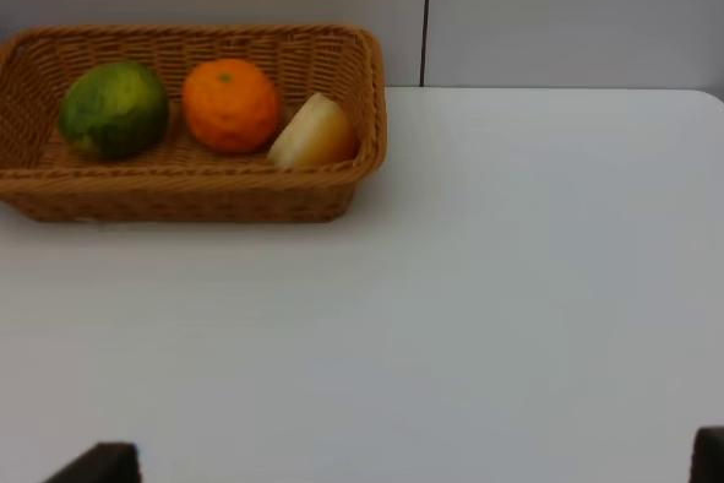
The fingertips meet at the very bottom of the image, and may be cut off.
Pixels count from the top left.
[request] What advance is still needed to bring the fingertips level with the tan basket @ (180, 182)? In centimeters, please.
[reply] approx. 36.6 cm
[request] Is the gripper currently to the right of the tan basket, so that it must move left? Return a boolean.
[reply] true
